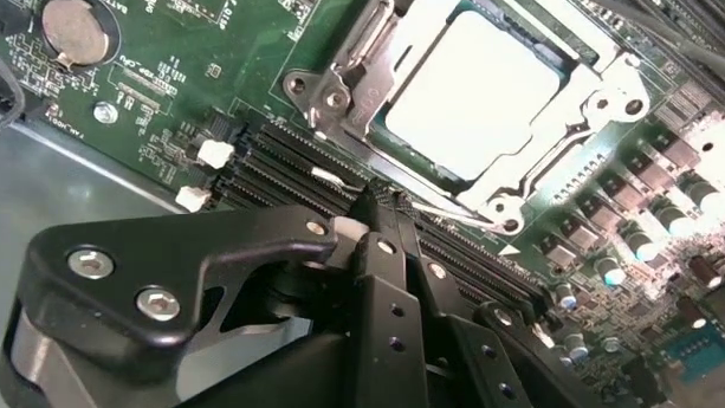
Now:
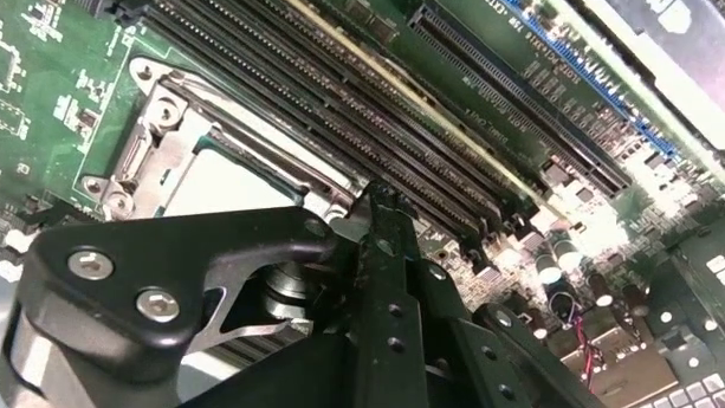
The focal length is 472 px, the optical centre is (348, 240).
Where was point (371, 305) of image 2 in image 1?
on the gripper
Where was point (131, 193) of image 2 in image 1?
[353, 85]
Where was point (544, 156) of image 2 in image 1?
out of view
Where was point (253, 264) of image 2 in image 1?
on the gripper
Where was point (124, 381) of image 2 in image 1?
on the gripper
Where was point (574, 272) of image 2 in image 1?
out of view
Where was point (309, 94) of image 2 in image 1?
out of view
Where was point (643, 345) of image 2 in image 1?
out of view
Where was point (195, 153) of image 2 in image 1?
[449, 21]
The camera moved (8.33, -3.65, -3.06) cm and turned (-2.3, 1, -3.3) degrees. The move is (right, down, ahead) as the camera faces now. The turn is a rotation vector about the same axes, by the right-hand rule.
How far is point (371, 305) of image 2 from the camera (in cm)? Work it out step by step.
Match in image 1: it moves with the camera, so can't triangulate
Estimated depth ≈ 9.0 cm
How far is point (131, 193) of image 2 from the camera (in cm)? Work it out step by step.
Match in image 1: (353, 85)
Lens distortion: small
Without the rotation = (353, 85) rotated by (2.3, -1, 3.3) degrees = (354, 64)
Parallax in x = 354 - 131 = 223 px
Pixels from centre = 354 - 348 = 6 px
Depth = (focal length * move right - pixels from centre * move ahead) / parallax = (472 * 8.33 - 6 * (-3.06)) / 223 = (3931.76 - (-18.36)) / 223 = 3950.12 / 223 = 17.7 cm
